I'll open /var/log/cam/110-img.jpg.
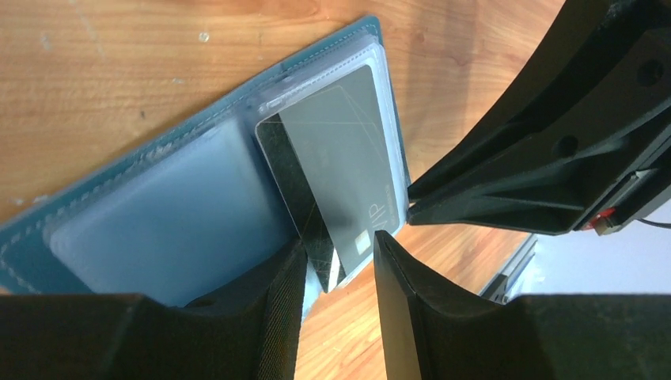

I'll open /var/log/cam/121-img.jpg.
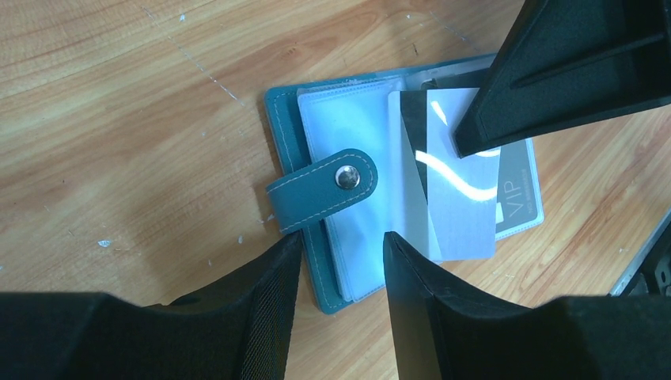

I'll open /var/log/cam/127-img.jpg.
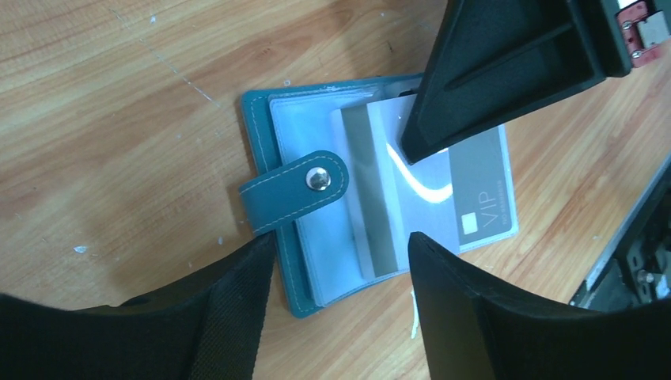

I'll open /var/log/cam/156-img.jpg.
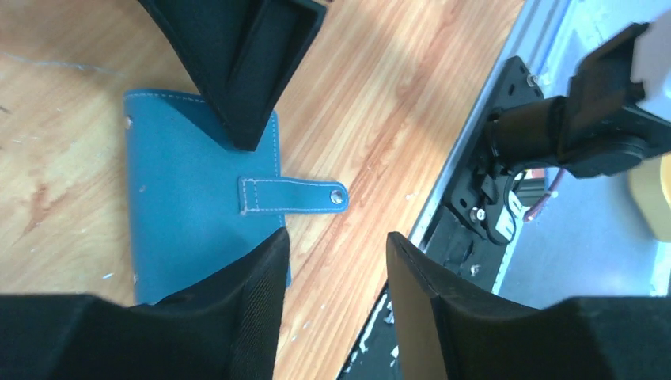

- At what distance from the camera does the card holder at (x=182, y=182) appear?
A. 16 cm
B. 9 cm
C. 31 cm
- A
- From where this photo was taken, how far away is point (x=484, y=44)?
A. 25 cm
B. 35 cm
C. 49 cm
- B
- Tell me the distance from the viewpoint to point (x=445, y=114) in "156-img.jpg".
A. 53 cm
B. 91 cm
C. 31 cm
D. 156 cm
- C
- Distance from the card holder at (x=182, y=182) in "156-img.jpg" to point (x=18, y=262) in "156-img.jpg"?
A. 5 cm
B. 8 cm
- B
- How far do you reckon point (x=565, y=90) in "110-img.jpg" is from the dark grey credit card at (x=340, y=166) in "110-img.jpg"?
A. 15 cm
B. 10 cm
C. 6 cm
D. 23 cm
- B
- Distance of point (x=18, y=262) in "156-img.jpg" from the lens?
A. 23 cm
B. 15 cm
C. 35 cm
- B
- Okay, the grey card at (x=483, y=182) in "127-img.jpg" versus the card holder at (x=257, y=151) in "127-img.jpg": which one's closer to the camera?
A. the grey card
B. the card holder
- B
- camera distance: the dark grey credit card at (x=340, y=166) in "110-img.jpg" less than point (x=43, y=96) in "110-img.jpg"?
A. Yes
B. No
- B
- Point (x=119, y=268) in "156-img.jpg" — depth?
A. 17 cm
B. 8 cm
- A
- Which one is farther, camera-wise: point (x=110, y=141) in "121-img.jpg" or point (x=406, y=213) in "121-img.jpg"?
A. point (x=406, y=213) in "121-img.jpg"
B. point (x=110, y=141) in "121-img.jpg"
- A
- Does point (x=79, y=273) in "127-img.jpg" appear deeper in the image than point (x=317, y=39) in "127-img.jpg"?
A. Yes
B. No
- B
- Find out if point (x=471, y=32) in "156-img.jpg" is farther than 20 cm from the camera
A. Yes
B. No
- A
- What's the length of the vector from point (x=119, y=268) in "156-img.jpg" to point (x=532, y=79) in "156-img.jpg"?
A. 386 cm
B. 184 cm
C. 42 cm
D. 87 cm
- C
